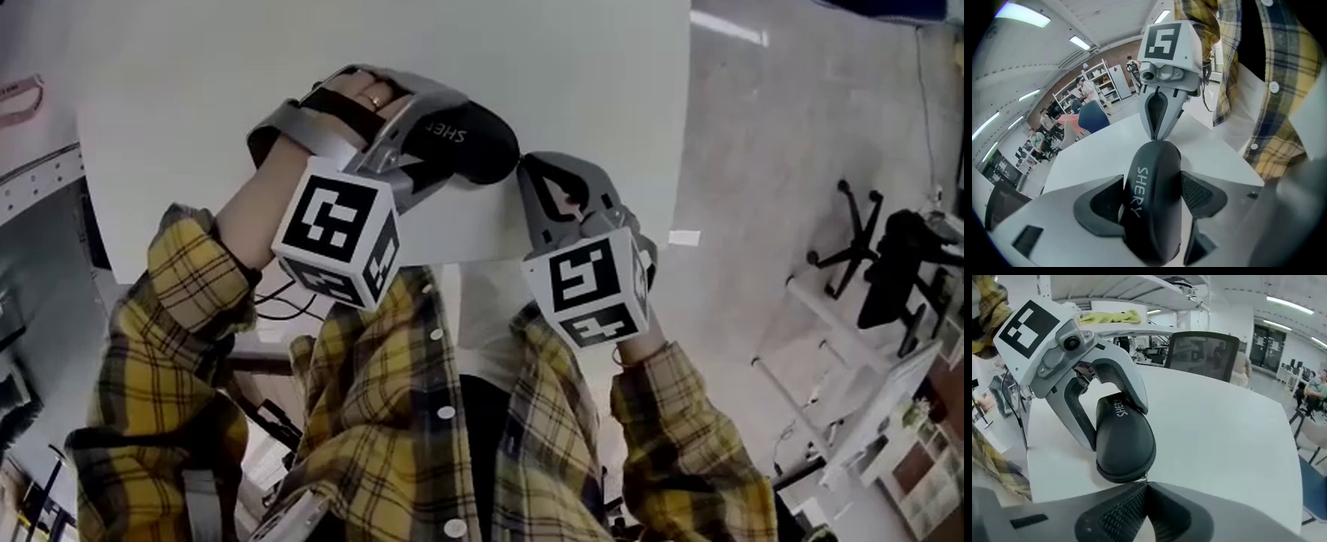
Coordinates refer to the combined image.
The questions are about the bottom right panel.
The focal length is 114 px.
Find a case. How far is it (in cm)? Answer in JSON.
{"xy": [1123, 440], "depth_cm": 11.1}
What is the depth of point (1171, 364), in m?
0.788
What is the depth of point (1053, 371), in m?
0.096
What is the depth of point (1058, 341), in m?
0.079
